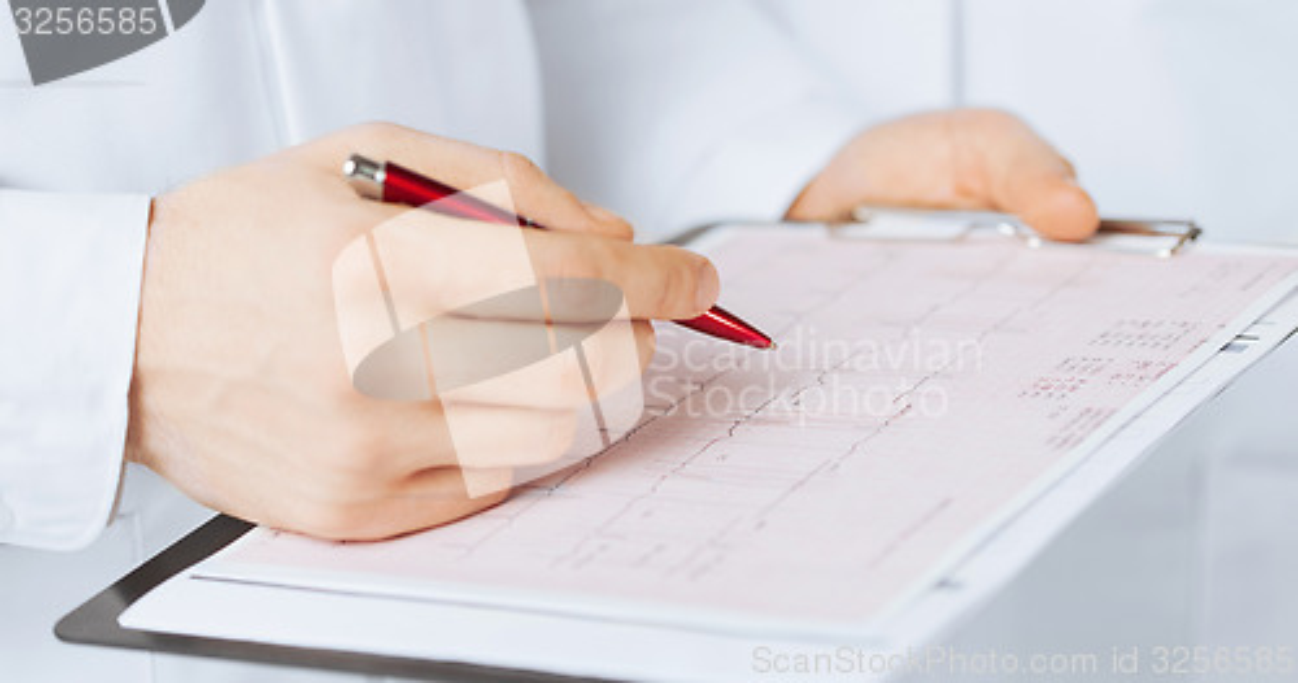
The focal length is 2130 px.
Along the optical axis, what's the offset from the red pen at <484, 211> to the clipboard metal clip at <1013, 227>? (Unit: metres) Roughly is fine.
The gap is 0.22 meters.

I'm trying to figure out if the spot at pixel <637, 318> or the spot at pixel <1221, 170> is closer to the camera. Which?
The spot at pixel <637, 318>, by the look of it.

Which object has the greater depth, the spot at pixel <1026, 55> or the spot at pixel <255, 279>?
The more distant is the spot at pixel <1026, 55>.

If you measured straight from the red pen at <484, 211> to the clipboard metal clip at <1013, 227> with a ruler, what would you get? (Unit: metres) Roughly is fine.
Just about 0.27 meters.

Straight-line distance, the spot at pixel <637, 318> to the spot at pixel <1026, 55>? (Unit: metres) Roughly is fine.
Best guess: 0.45 meters.

